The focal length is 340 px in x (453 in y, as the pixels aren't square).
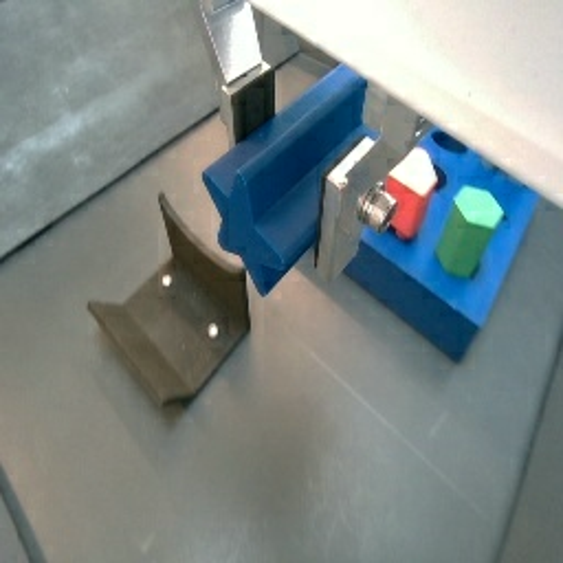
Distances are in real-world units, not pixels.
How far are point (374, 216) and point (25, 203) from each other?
46.6 centimetres

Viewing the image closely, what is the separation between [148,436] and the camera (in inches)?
12.05

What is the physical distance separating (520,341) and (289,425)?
0.813ft

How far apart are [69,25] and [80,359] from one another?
348 millimetres

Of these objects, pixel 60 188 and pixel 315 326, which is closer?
pixel 315 326

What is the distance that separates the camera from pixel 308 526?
10.64 inches

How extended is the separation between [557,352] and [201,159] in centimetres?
46.5

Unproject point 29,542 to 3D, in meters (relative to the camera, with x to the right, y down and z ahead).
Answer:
(-0.193, 0.153, 0.267)

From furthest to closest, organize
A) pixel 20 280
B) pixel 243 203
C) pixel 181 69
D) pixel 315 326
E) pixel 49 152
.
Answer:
1. pixel 181 69
2. pixel 49 152
3. pixel 20 280
4. pixel 315 326
5. pixel 243 203

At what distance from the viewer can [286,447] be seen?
0.301m

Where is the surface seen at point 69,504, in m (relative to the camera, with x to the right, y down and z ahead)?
(-0.169, 0.138, 0.280)

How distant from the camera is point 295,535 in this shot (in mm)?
268

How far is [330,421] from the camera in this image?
0.312m

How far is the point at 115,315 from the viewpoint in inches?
13.47

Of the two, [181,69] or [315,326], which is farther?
[181,69]

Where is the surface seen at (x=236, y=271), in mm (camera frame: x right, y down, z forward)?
(-35, -7, 309)

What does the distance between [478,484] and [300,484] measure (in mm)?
149

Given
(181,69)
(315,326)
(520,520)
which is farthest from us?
(181,69)

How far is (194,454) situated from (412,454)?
7.47 inches

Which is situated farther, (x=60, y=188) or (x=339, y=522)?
(x=60, y=188)

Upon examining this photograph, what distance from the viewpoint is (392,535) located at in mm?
267

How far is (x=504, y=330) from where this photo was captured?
35.6 cm

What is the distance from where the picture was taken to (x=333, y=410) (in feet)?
1.040
